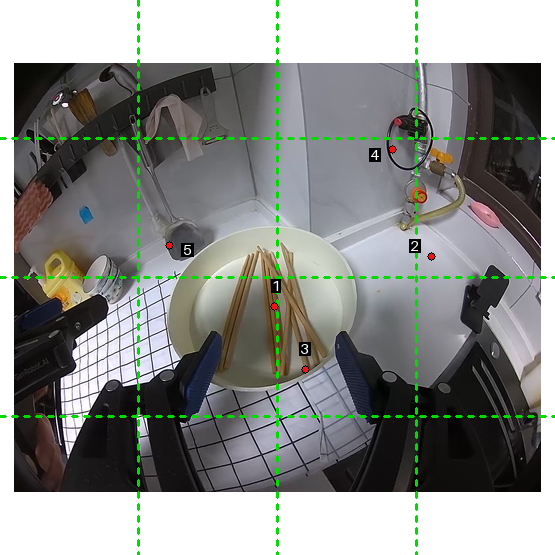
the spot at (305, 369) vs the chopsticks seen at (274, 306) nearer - the spot at (305, 369)
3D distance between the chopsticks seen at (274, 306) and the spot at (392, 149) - 39 cm
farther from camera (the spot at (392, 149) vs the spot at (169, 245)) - the spot at (169, 245)
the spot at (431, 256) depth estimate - 38 cm
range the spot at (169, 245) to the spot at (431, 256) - 63 cm
